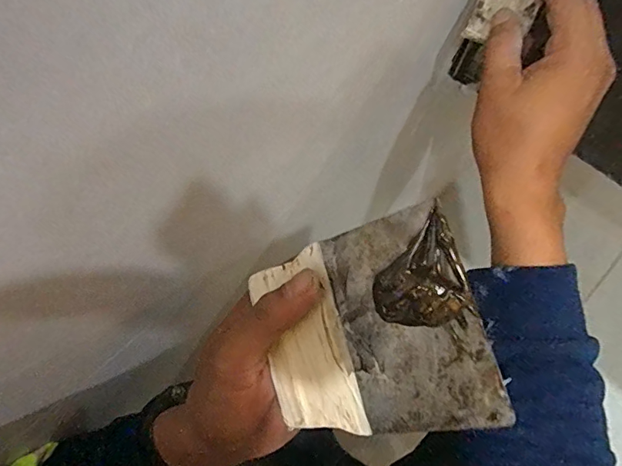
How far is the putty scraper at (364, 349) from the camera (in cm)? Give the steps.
Opposite edges: (407, 207), (486, 429)
Actual size ≈ 10.5 cm
Apparent size = √((486 − 407)² + (429 − 207)²) = 236 px
Focal length ≈ 430 px
Depth = focal length × actual size ÷ apparent size = 430 × 10.5 ÷ 236 = 19.1 cm
